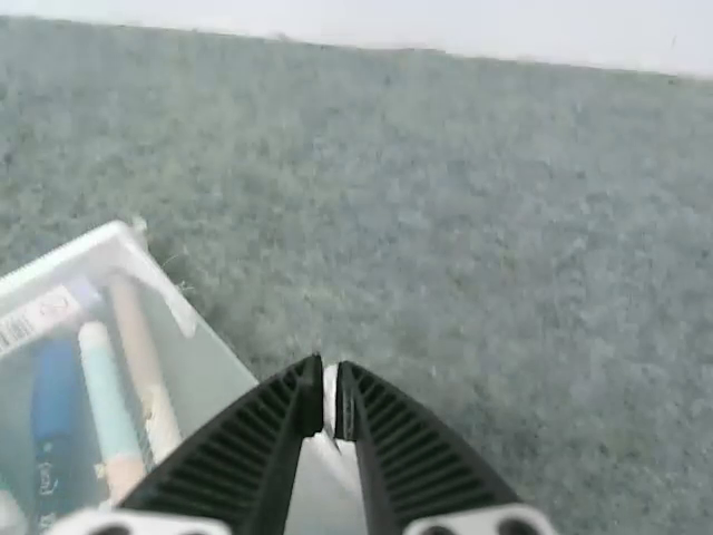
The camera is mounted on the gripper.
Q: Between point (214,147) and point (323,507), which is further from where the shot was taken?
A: point (214,147)
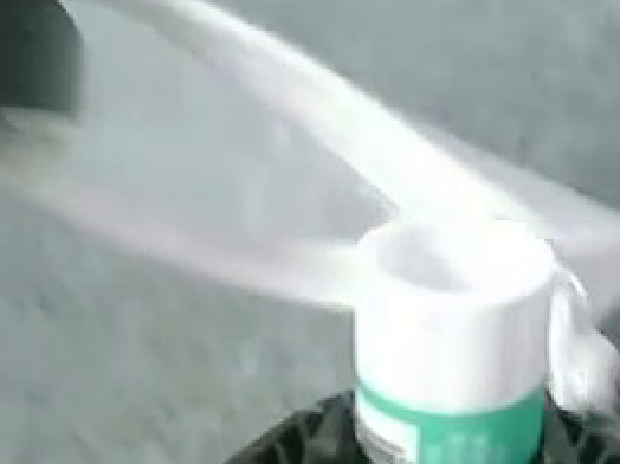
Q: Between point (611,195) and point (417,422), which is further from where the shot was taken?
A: point (611,195)
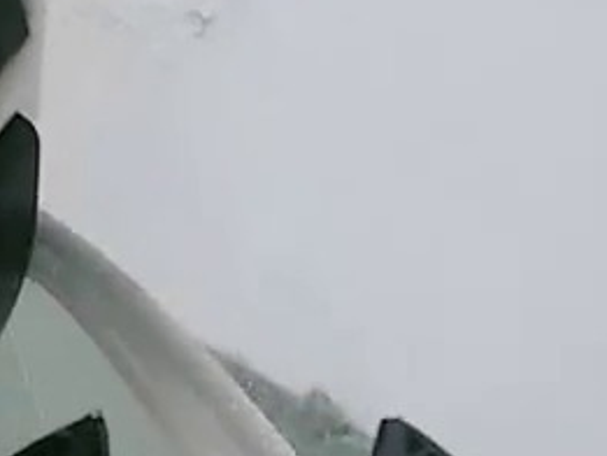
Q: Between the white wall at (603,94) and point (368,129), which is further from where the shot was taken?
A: point (368,129)
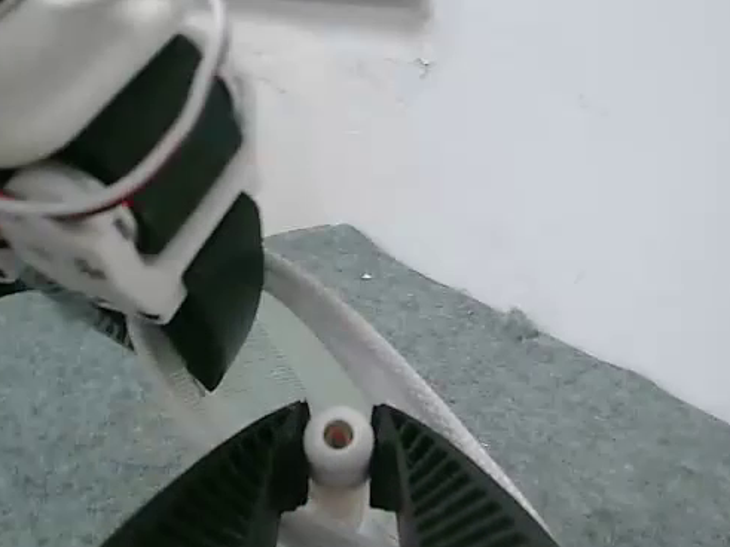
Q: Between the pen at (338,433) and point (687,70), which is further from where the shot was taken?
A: point (687,70)
